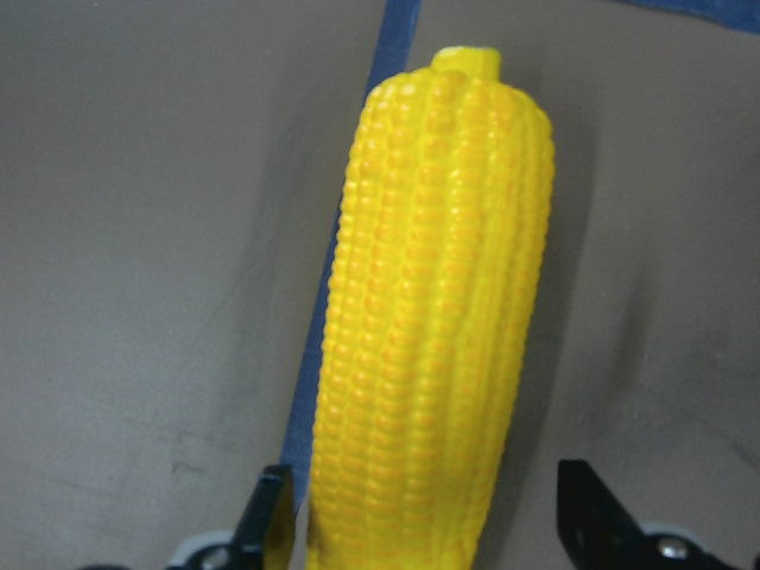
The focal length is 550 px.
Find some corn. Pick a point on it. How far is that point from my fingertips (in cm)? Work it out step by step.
Where the fingertips would meet: at (423, 485), depth ≈ 16.0 cm
Corn: at (444, 208), depth ≈ 12.0 cm
Ahead = object depth - fingertip depth = 12.0 - 16.0 = -4.0 cm
Right of the fingertips ≈ 0.1 cm
Down from the fingertips ≈ -7.5 cm
Total distance = sqrt(ahead^2 + right^2 + down^2) = sqrt((-4.0)^2 + 0.1^2 + (-7.5)^2) = 8.5 cm
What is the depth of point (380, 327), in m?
0.12
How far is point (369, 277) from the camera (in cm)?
12.5
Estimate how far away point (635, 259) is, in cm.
16.0
